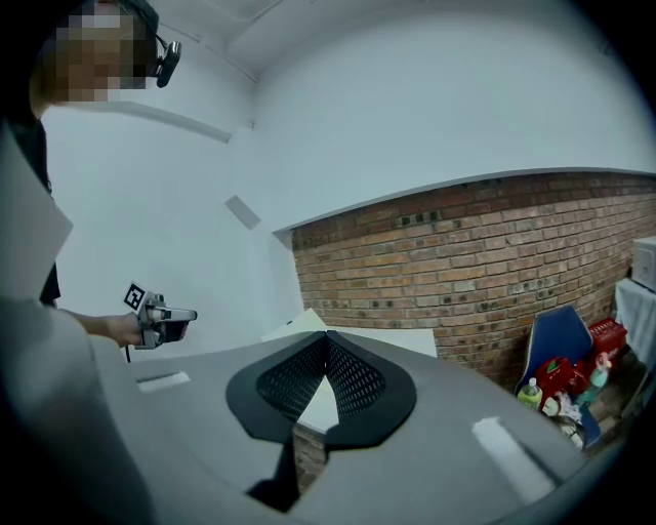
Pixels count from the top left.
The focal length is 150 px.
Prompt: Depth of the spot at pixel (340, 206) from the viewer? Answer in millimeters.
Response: 700 mm

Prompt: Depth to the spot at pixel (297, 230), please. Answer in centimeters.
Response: 102.7 cm

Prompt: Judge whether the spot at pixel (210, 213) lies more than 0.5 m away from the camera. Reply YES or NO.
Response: YES

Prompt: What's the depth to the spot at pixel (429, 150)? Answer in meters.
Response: 0.487 m

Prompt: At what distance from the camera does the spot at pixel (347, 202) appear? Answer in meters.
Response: 0.682 m

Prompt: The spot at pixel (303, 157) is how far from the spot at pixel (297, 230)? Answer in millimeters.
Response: 459 mm

